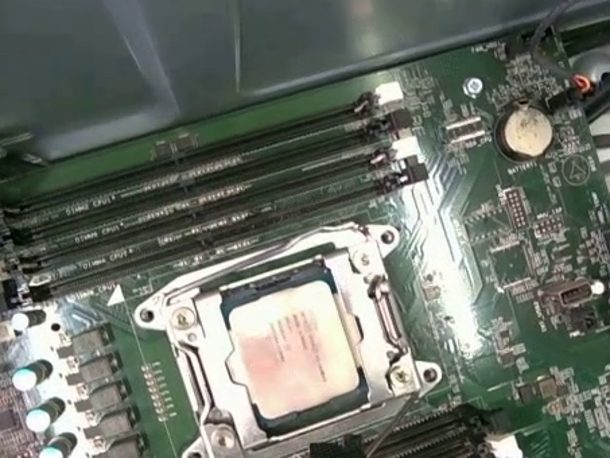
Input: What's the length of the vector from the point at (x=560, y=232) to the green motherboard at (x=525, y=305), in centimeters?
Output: 3.3
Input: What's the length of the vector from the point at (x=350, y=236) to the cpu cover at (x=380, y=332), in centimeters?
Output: 3.7
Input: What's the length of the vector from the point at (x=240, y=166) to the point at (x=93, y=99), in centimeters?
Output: 5.6
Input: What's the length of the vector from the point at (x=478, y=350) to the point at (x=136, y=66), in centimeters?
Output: 15.9
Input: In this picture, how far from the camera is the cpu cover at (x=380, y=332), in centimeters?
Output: 19.8
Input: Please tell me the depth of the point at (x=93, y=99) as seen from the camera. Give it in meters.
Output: 0.163
